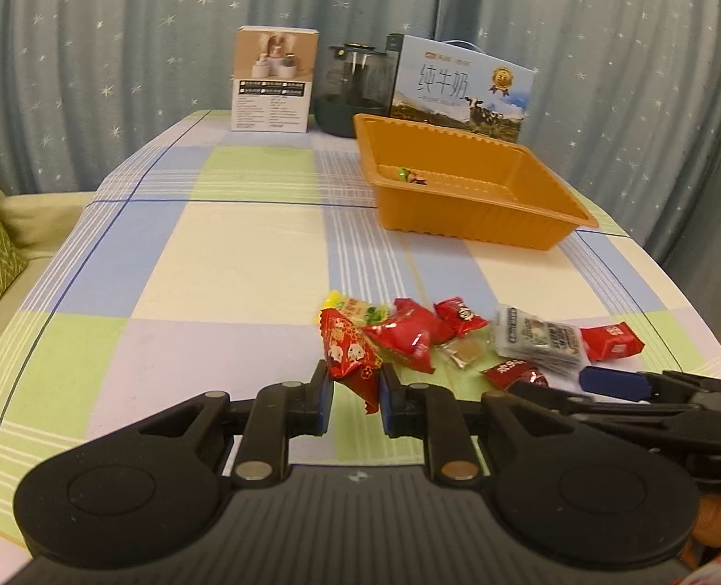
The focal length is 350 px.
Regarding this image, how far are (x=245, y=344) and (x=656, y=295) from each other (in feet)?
1.66

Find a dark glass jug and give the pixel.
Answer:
[352, 95]

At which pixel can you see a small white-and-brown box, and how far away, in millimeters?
(275, 81), 490 millimeters

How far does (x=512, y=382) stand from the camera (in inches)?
8.30

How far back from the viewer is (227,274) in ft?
0.87

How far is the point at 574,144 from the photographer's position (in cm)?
81.3

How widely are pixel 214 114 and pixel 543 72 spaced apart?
2.617 feet

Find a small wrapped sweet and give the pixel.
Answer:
[409, 176]

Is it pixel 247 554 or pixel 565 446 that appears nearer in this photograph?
pixel 247 554

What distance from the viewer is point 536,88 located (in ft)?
2.34

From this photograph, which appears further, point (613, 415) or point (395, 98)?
point (395, 98)

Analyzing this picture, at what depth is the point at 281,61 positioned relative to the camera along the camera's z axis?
469mm

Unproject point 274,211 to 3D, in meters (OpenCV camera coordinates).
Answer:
(-0.088, -0.083, 0.346)

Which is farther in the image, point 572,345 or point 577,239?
point 577,239

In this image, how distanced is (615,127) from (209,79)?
1205 mm

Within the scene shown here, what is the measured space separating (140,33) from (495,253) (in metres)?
0.87

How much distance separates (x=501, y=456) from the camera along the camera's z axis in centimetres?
7.2

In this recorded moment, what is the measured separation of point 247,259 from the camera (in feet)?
0.93

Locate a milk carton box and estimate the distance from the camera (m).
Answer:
(461, 100), 0.554 m

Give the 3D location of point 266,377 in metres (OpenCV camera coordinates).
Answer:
(-0.056, 0.051, 0.203)

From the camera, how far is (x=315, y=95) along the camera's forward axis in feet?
1.76
